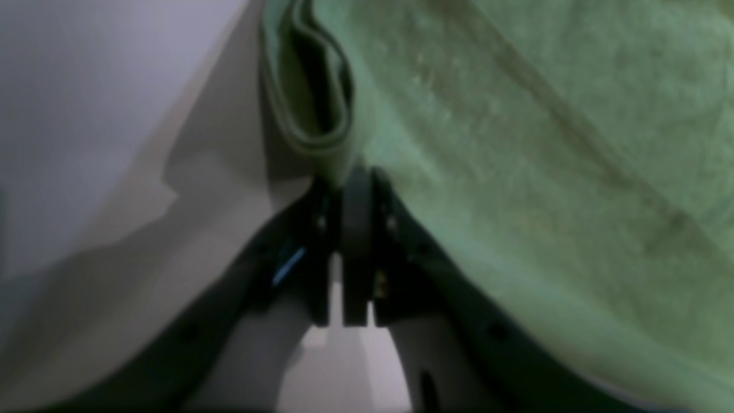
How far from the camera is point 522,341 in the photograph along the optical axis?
0.204 ft

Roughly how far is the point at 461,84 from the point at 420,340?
124mm

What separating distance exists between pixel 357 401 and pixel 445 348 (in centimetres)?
11.7

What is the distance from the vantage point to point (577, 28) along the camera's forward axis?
0.613 ft

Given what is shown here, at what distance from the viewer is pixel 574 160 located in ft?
0.624

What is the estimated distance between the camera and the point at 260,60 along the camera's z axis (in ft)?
0.454

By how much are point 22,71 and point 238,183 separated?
76 mm

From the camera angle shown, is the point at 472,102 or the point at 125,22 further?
the point at 472,102

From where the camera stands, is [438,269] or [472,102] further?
[472,102]

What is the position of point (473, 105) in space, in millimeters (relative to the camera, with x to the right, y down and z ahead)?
(47, -45, 171)

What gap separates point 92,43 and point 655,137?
262 millimetres

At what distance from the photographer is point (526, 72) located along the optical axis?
6.99 inches

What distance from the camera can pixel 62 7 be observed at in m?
0.116

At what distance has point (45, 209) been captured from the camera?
119 mm

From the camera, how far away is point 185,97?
0.432 feet

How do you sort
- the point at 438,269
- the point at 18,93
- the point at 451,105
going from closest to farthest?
the point at 438,269
the point at 18,93
the point at 451,105

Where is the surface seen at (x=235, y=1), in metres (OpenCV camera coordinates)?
(-0.048, -0.075, 0.135)

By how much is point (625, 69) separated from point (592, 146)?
4.6cm

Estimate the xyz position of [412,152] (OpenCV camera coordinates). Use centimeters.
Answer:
(1.9, -2.2, 15.8)

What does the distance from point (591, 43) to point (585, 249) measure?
0.103m

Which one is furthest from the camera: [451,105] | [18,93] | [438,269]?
[451,105]

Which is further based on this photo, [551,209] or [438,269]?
[551,209]

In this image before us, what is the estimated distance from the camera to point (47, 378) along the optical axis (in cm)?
12.3
